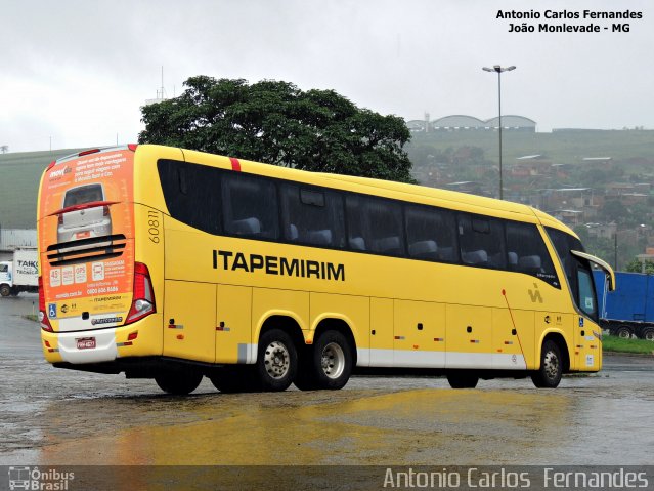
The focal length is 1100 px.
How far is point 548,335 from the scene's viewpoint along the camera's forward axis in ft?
75.5

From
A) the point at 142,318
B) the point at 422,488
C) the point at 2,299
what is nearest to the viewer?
the point at 422,488

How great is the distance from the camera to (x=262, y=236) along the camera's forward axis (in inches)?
653

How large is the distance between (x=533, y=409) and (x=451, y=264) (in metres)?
6.88

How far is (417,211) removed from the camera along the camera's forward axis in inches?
773

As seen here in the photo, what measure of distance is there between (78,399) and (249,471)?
25.0 ft

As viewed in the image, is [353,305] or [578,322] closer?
[353,305]

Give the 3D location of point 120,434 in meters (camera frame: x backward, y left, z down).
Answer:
(-10.89, 2.05, 1.87)

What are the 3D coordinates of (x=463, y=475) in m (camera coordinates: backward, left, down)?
(-8.46, -1.05, 1.77)

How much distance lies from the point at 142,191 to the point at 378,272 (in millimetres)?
5049

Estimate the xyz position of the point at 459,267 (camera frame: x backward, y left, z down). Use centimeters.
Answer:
(-2039, -246, 40)

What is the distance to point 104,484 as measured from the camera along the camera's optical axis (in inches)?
318

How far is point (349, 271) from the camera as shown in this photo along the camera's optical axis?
17937 mm

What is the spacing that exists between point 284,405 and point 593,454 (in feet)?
16.3

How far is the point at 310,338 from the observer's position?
673 inches

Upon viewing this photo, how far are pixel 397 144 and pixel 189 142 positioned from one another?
10.2 metres

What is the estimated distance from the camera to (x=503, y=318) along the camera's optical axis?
2150 centimetres

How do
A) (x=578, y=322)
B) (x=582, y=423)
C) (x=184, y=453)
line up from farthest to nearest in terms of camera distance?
(x=578, y=322)
(x=582, y=423)
(x=184, y=453)

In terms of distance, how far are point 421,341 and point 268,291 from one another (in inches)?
152

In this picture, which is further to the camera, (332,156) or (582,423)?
(332,156)

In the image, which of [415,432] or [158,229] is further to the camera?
[158,229]

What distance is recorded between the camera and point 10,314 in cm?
5535

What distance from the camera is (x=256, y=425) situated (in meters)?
11.4
